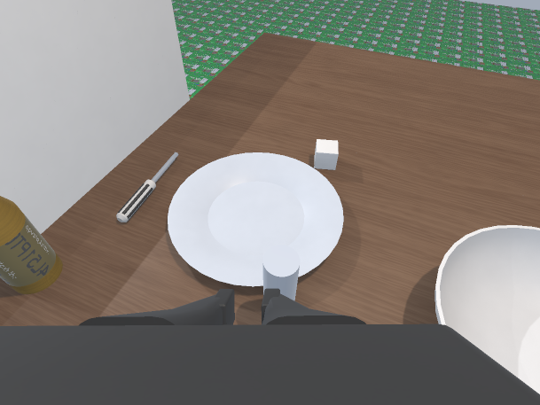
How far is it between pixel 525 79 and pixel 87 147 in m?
0.843

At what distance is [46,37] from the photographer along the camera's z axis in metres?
0.541

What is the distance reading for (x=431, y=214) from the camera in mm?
382

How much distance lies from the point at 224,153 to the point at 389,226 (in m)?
0.229

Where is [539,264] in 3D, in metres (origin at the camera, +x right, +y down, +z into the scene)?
(0.250, 0.058, 0.312)

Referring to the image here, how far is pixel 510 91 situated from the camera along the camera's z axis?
22.42 inches

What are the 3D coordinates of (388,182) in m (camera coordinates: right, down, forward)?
(0.148, -0.025, 0.418)

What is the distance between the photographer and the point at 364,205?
39.1cm

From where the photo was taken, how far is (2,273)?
0.284 meters

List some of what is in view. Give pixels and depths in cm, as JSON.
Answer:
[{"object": "bottle", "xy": [17, 247], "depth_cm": 27.4}, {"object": "cylinder", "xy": [281, 269], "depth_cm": 23.8}, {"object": "block", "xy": [325, 154], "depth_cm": 41.4}, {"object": "plate", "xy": [254, 215], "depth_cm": 37.3}, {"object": "screwdriver", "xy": [142, 194], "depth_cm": 38.3}]

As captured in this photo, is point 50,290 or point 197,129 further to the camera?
point 197,129

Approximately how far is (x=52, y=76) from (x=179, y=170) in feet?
1.120

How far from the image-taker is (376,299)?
1.022 feet

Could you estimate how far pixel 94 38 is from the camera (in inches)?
24.53

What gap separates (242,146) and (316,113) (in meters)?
0.137

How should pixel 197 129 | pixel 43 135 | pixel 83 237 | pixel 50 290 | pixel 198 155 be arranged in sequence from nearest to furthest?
pixel 50 290 < pixel 83 237 < pixel 198 155 < pixel 197 129 < pixel 43 135

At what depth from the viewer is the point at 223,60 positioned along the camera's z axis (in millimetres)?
2642

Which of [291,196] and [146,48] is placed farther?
[146,48]
